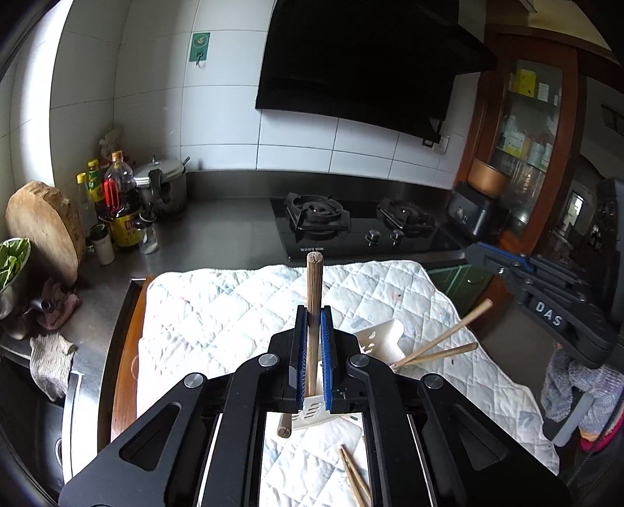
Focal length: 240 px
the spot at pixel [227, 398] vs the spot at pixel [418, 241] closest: the spot at pixel [227, 398]
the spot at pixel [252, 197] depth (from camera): 1.00 meters
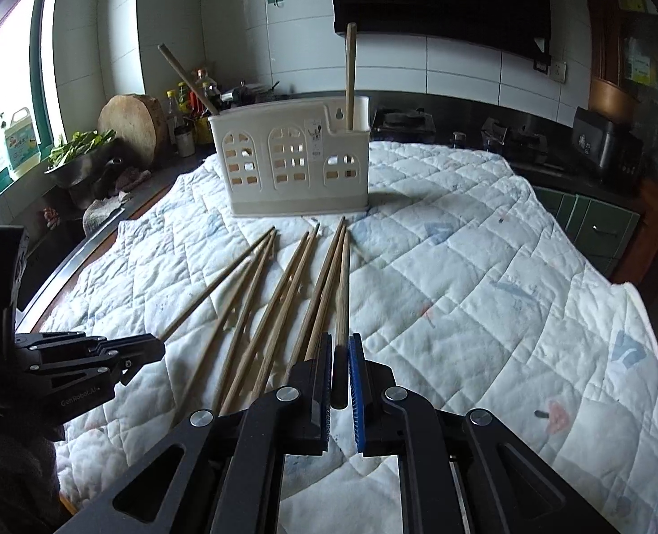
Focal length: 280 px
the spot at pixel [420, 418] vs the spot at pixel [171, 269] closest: the spot at pixel [420, 418]
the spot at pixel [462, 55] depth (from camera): 0.78 meters
